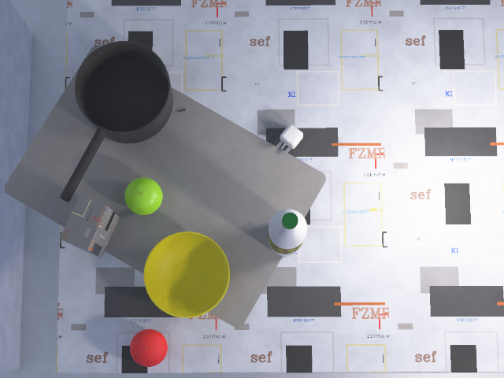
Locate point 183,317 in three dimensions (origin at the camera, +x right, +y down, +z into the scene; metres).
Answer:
(-0.141, 0.266, 1.938)

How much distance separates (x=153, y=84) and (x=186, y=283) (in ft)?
1.461

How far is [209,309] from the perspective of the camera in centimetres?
194.8

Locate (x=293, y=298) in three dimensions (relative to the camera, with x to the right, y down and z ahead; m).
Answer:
(0.088, 0.233, 2.007)

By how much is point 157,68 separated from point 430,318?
0.806 m

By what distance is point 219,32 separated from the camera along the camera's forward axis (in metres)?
2.104

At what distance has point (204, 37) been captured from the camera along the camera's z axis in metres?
2.103

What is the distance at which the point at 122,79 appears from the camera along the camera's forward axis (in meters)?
2.083

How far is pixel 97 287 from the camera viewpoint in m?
2.012

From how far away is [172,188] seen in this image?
2047 millimetres

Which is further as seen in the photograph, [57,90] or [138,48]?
[57,90]

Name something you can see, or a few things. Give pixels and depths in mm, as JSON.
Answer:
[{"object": "pot", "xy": [120, 98], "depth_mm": 2076}, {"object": "bowl", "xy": [187, 274], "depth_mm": 2012}]

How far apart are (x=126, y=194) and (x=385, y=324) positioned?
61.6cm

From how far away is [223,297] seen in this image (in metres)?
1.945

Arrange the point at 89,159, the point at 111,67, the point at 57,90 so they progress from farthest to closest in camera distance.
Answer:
the point at 57,90 > the point at 111,67 > the point at 89,159

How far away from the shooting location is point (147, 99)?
6.808 ft

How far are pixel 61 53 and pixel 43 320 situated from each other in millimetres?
826

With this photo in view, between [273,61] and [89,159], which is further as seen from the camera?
[273,61]
